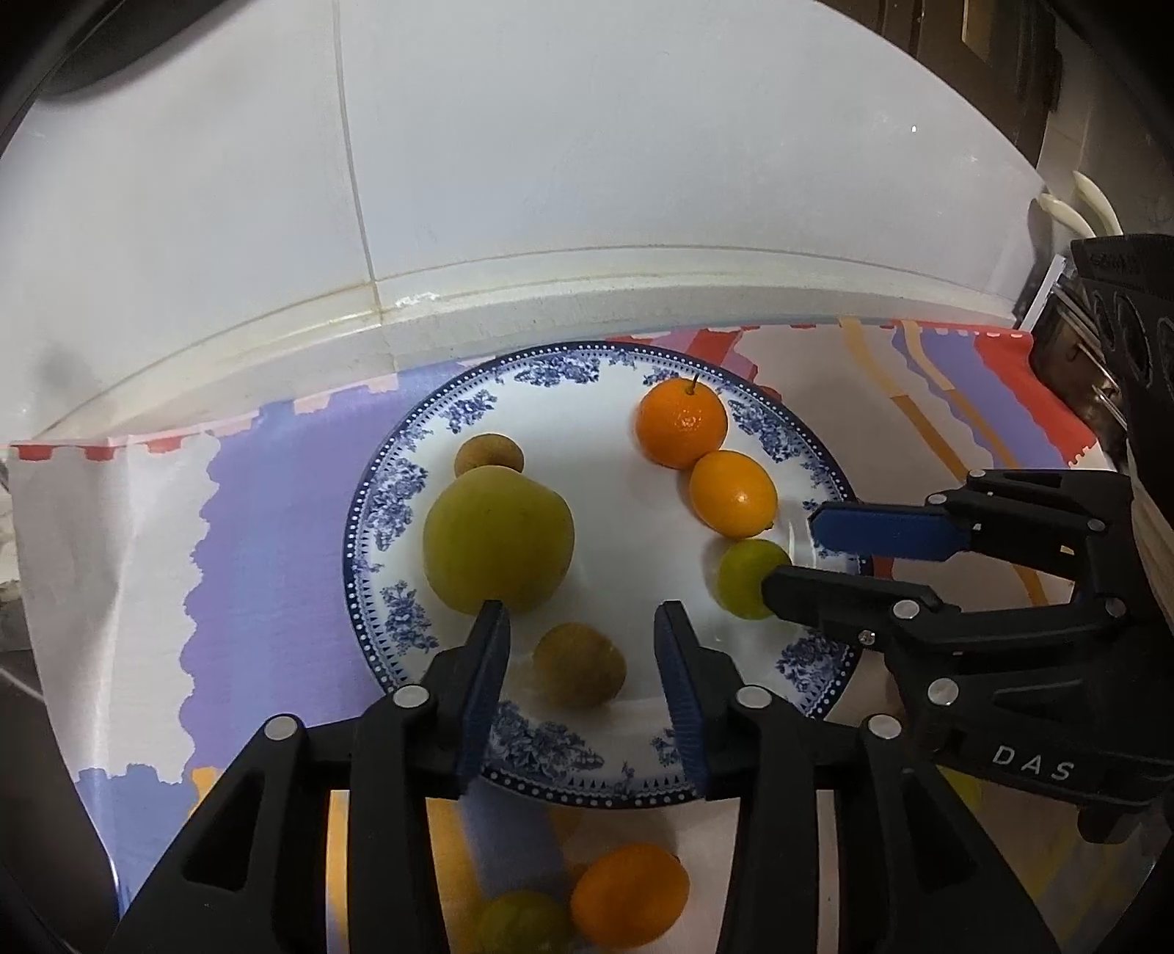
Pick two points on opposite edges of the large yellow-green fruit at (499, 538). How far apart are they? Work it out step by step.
Real size ≈ 4.7 cm
Opposite edges: (423, 541), (574, 536)
Size in the image = √((574 − 423)² + (541 − 536)²) = 151 px
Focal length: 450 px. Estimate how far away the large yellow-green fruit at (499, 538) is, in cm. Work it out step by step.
Distance = focal length × real size ÷ size in the image = 450 × 4.7 ÷ 151 = 14.0 cm
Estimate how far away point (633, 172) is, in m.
0.19
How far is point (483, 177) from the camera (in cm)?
17.0
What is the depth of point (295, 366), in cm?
19.8
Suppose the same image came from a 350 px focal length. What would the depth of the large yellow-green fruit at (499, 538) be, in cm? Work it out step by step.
Distance = focal length × real size ÷ size in the image = 350 × 4.7 ÷ 151 = 10.9 cm
